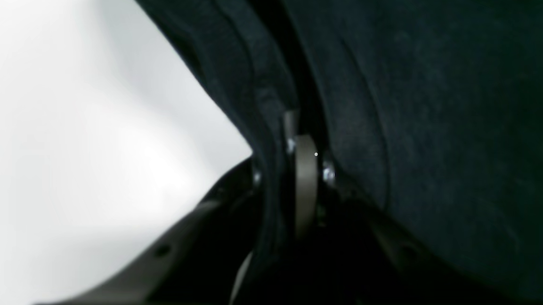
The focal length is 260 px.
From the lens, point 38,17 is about 10 centimetres away.
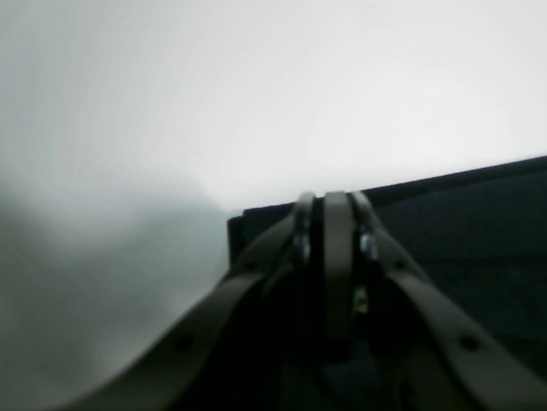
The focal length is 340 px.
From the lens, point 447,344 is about 6 centimetres away.
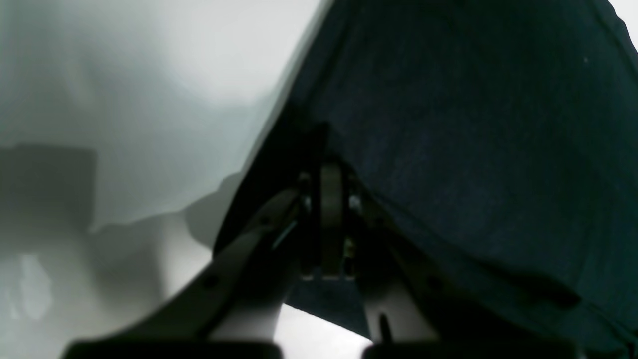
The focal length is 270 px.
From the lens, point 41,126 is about 10 centimetres away.
